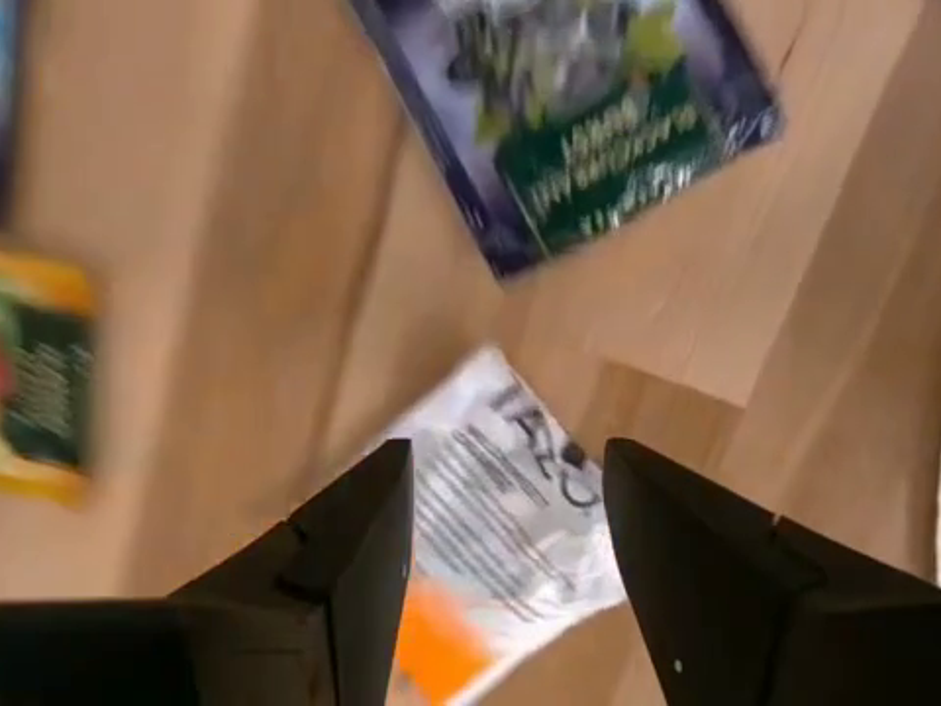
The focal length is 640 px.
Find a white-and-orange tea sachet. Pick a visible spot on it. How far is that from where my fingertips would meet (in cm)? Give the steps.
Where the fingertips would meet: at (519, 464), depth: about 10.9 cm
White-and-orange tea sachet: at (485, 520), depth: about 15.6 cm
Forward = object depth - fingertip depth = 15.6 - 10.9 = 4.7 cm
Right of the fingertips: about -0.4 cm
Down from the fingertips: about 2.2 cm
Total distance = sqrt(forward^2 + right^2 + down^2) = sqrt(4.7^2 + (-0.4)^2 + 2.2^2) = 5.2 cm
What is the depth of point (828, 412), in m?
0.136
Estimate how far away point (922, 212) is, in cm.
12.6
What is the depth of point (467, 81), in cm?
13.6
